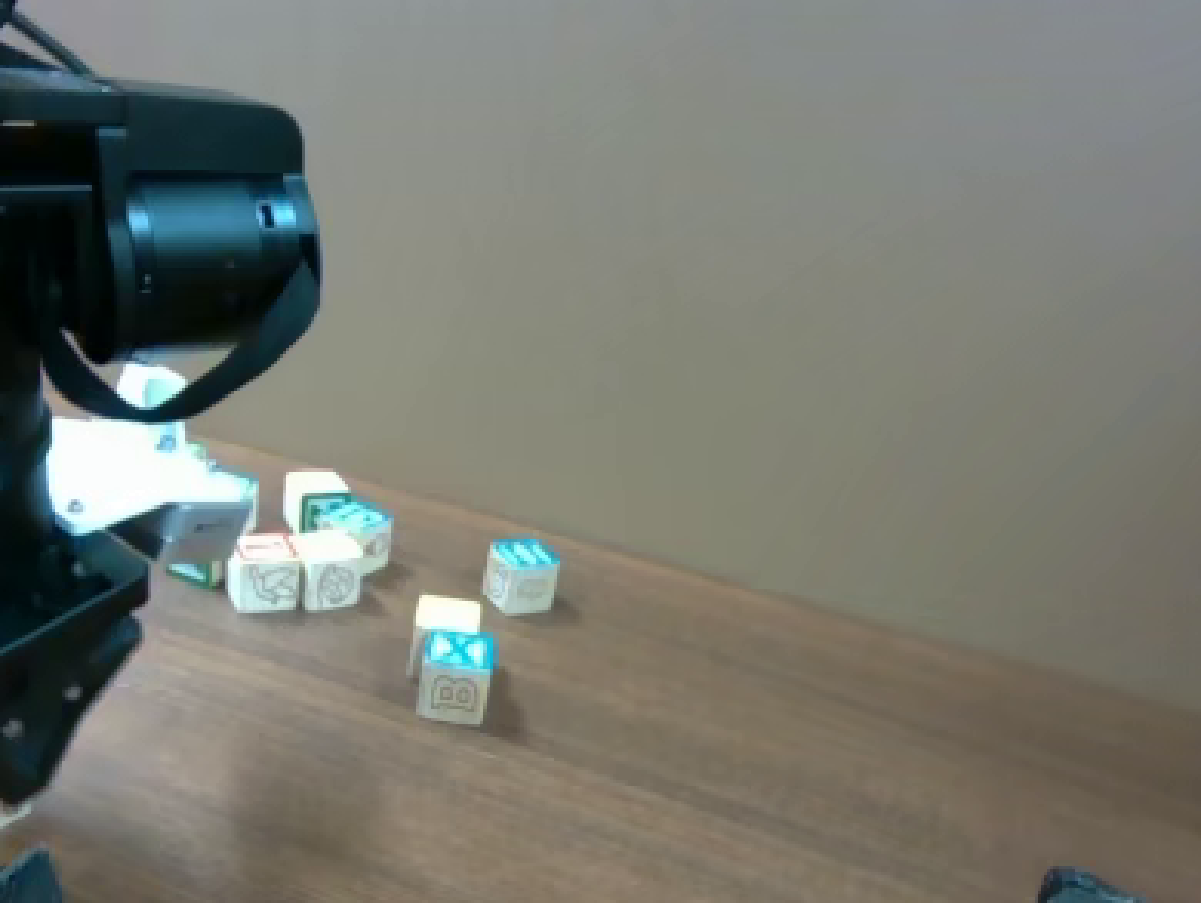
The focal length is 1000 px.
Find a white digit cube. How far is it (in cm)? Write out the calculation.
Location: (454, 676)
Opposite edges: (449, 722), (462, 634)
Size in the image = sqrt((462 - 449)**2 + (722 - 634)**2) = 89 px
Actual size ~ 4.0 cm
Distance = focal length * actual size / size in the image = 1000 * 4.0 / 89 = 44.9 cm
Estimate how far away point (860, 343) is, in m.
0.570
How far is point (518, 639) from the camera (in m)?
0.523
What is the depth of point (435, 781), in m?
0.406
